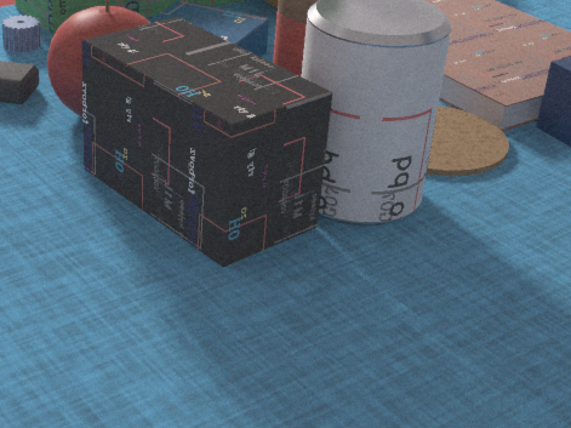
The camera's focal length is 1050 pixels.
1. How far is the can at (x=376, y=100) from where the picture was taken, in cm? Roughly is fine.
54
2. Please determine how far apart the box at (x=205, y=136) and the can at (x=376, y=100) are. I need it in cm. Roughly is fine.
9
3. Find the real distance, not the image one, between the spot at pixel (x=478, y=262) and the spot at pixel (x=329, y=5). I need it in cm. Roughly is fine.
15
4. Tell me how far into the scene the spot at pixel (x=23, y=0) sits, measured from the camera. I need it in cm. Roughly is fine.
81
5. The spot at pixel (x=49, y=420) and the box at (x=205, y=136): which of them is farther from the lens?
box at (x=205, y=136)
6. How do the spot at pixel (x=439, y=107) and the spot at pixel (x=478, y=262) compare, which is closer to the camera?
spot at pixel (x=478, y=262)
7. Estimate the camera's range to the spot at pixel (x=409, y=138). I need it in cm. Roughly is fine.
55
8. I want to know how far the spot at pixel (x=329, y=5) is from the camera. I need it in cm. Roughly is fine.
55
